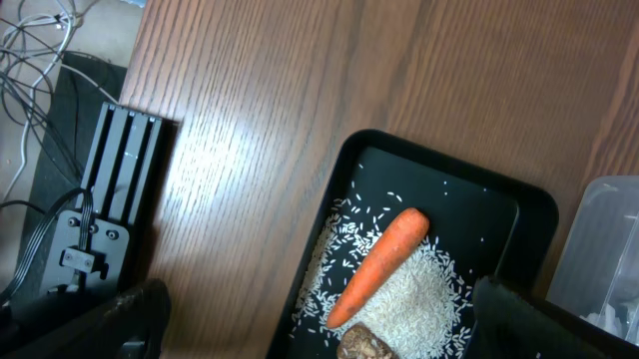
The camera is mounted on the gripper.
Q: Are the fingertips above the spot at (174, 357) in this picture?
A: yes
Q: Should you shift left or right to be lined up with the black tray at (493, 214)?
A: right
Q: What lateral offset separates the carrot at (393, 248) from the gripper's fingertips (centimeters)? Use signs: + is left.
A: -6.3
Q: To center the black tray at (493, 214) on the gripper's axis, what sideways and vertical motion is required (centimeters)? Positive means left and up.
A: [-15.9, -8.8]
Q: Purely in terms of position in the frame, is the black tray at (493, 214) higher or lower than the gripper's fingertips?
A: higher
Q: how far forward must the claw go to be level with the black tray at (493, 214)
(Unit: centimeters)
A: 18.3
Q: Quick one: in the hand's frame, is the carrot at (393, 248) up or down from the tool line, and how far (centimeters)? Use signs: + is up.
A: -10.5
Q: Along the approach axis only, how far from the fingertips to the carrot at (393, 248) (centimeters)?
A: 15.5
